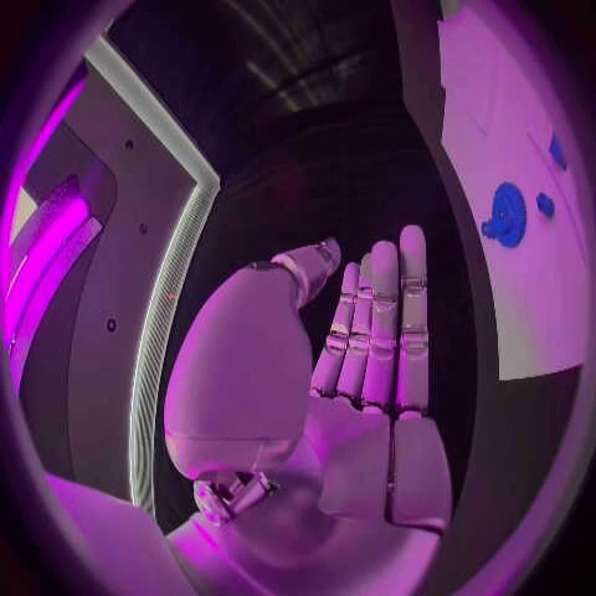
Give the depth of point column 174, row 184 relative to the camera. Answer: 143 cm
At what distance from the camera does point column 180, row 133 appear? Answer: 138 cm
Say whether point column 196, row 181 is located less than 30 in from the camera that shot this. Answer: no
